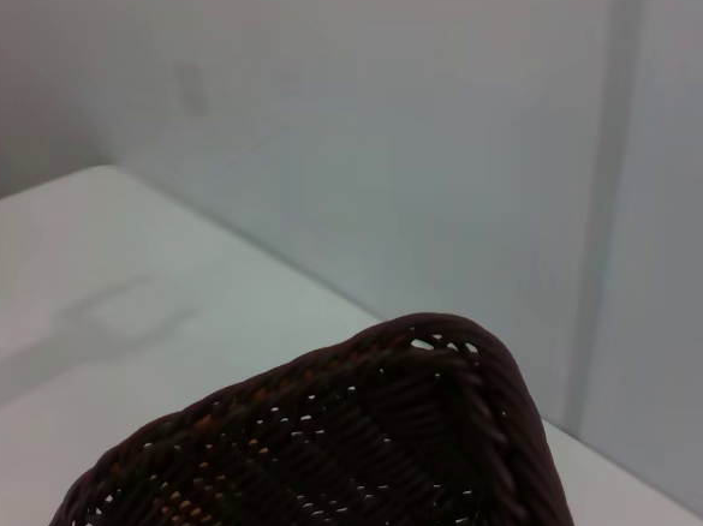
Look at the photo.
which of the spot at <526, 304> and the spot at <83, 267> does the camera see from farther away I think the spot at <83, 267>.
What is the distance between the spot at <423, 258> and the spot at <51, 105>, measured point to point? My estimate is 56.4cm.
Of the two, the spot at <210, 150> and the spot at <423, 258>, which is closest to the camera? Closer: the spot at <423, 258>
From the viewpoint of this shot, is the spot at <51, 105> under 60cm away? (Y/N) N
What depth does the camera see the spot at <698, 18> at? Roughly 29.5cm.
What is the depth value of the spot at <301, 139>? Approximately 54.4cm.
